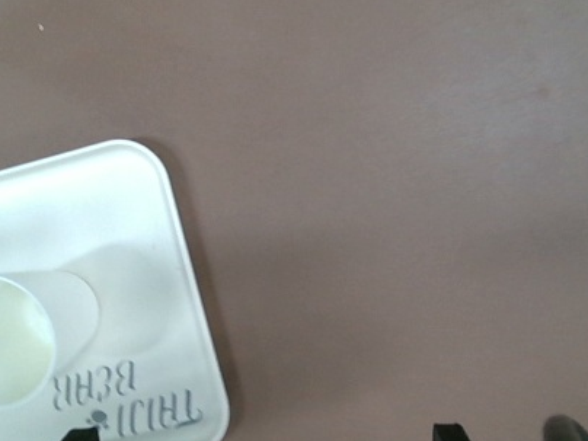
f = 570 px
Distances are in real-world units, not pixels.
A straight line from the spot at pixel (x=428, y=245) to the spot at pixel (x=274, y=322) would be 11.6 centimetres long.
Seen from the camera, the spot at pixel (x=428, y=245) lies at a depth of 37.1 centimetres.
The actual distance between the spot at pixel (x=465, y=54) and the spot at pixel (x=427, y=435) is close to 25.5 centimetres.
